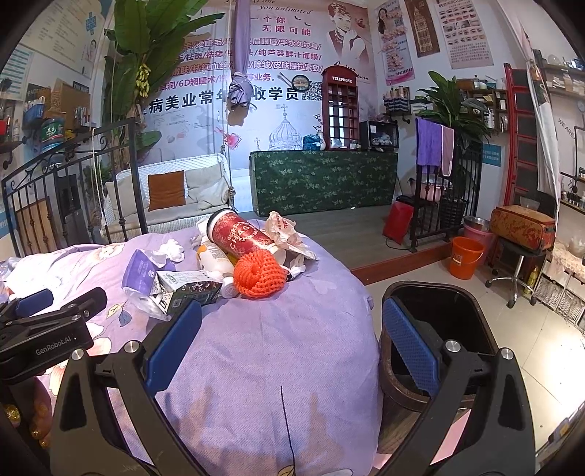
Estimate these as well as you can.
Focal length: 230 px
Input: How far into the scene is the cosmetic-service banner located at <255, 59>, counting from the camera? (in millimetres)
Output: Close to 2208 mm.
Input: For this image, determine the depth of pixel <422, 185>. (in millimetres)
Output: Close to 1433 mm.
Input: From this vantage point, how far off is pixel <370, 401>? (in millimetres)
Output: Looks like 186 mm.
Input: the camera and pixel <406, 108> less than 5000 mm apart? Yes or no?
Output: yes
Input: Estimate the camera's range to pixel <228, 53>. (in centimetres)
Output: Close to 207.0 cm.
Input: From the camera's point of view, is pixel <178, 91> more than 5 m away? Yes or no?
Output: no
